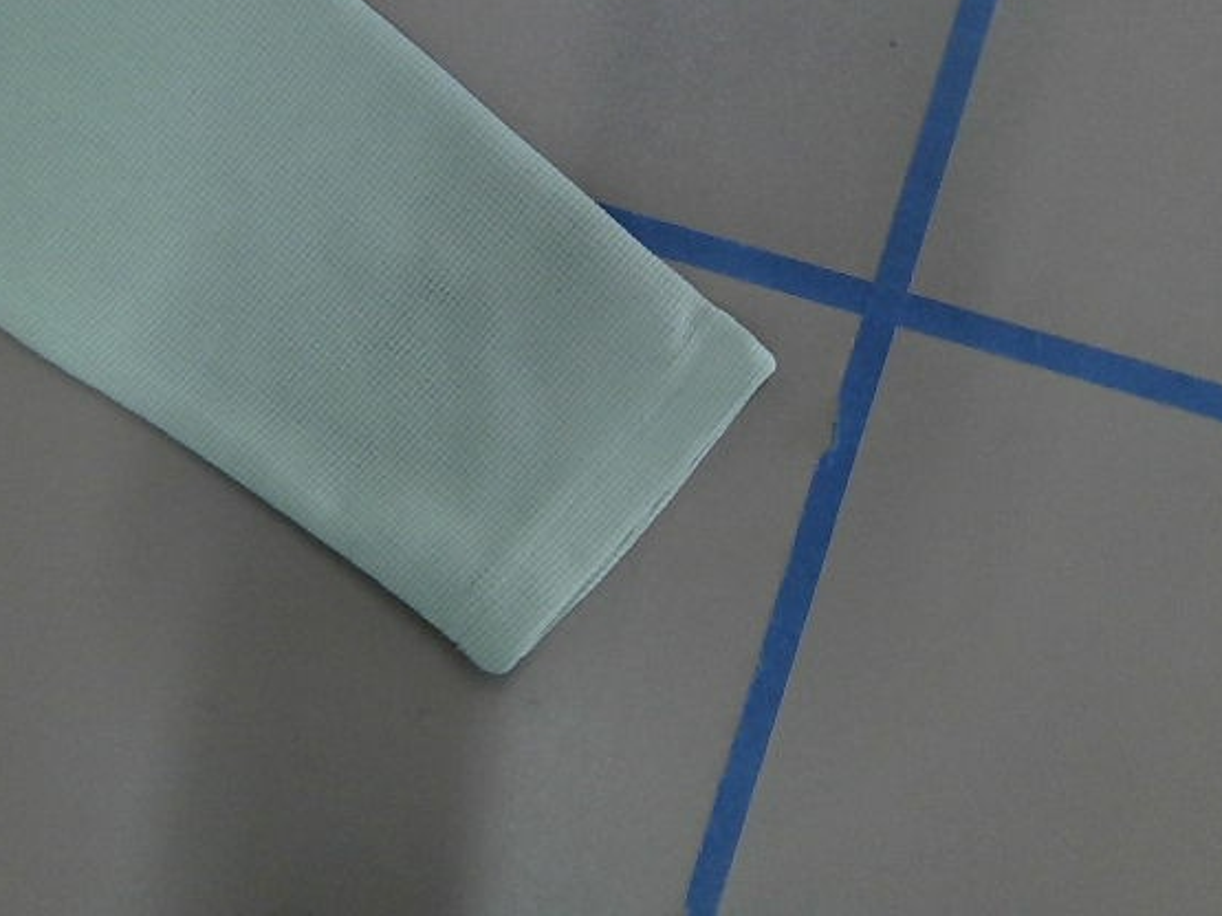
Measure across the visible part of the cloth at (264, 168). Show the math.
True span ≈ 13.4 cm
Edge pixels: (107, 393), (373, 14)
Span in pixels = √((373 − 107)² + (393 − 14)²) = 463 px
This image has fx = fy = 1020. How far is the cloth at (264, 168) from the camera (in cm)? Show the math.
Depth = focal length × true span ÷ span in pixels = 1020 × 13.4 ÷ 463 = 29.5 cm
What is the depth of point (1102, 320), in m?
0.291
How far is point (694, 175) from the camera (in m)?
0.294
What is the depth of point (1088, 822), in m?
0.291
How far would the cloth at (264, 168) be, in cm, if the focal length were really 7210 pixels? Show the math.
Depth = focal length × true span ÷ span in pixels = 7210 × 13.4 ÷ 463 = 208.7 cm
